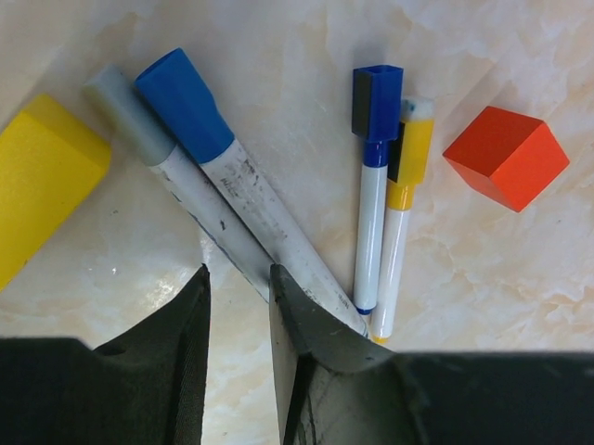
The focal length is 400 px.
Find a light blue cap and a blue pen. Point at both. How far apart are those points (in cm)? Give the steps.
Light blue cap: at (171, 85), depth ≈ 11.1 cm
Blue pen: at (376, 79), depth ≈ 12.5 cm
Gap across the image ≈ 6.2 cm
Depth gap = 12.5 − 11.1 = 1.4 cm
Total distance = √(gap across the image² + depth gap²) = √(6.2² + 1.4²) = 6.4 cm
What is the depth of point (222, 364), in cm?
18.4
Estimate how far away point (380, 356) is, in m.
0.072
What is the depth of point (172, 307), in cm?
10.3
